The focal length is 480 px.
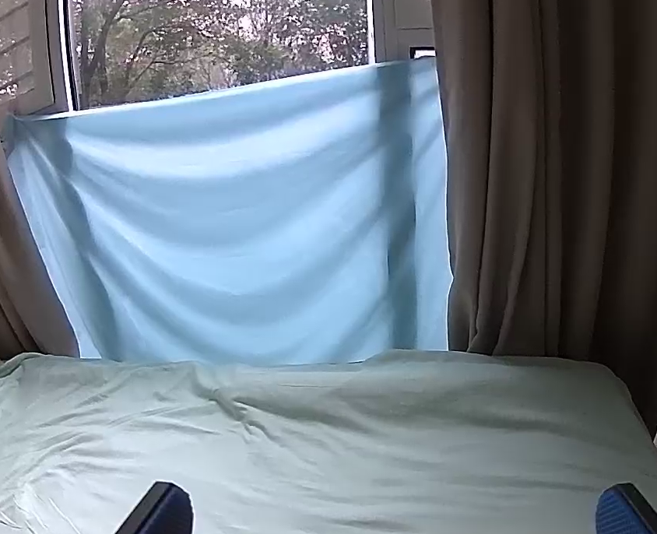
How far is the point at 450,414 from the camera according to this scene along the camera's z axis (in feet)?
2.649

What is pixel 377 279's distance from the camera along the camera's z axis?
1.189m

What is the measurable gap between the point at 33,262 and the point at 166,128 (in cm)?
57.0

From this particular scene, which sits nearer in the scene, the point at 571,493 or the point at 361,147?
the point at 571,493

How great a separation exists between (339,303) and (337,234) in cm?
18.7

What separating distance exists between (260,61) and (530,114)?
649 millimetres

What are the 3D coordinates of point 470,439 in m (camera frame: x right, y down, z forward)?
(0.242, 0.293, 0.756)

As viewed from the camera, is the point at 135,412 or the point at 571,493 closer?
the point at 571,493

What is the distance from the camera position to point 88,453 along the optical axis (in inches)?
33.68

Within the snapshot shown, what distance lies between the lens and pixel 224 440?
2.800ft

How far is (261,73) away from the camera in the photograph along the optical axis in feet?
3.573

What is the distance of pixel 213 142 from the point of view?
1.134 meters

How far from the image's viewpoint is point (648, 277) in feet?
2.795

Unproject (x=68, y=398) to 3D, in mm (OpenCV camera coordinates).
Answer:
(-661, 294, 1038)

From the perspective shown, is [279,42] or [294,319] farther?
[294,319]

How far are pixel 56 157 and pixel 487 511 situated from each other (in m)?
1.385

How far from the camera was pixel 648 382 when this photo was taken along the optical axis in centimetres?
90.3

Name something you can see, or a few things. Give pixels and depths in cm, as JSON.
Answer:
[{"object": "blue cloth", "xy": [235, 226], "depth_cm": 120.2}, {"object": "bed", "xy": [313, 459], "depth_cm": 78.1}]
